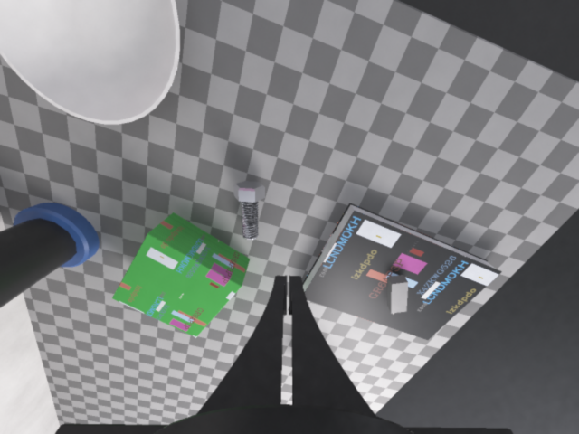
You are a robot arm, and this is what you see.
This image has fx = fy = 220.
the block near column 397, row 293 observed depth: 28.3 centimetres.
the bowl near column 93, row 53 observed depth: 20.6 centimetres.
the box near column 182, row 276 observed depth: 25.5 centimetres.
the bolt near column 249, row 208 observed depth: 24.9 centimetres.
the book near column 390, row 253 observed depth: 27.3 centimetres.
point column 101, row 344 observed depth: 40.1 centimetres.
